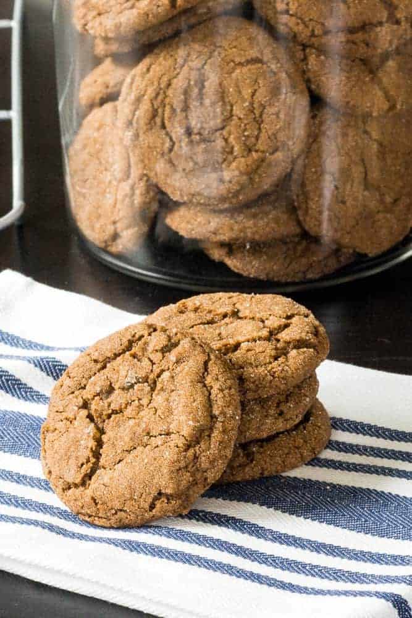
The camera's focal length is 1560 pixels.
In this image, the depth of the surface at [330, 126] is roughly 0.65 m.
Taking depth into account, the round cookie at [139, 426] and the surface at [330, 126] are 0.18 m apart.
The round cookie at [139, 426] lies at roughly 0.53 m from the camera.
In this image, the depth of the surface at [288, 272] is roughly 0.69 m.
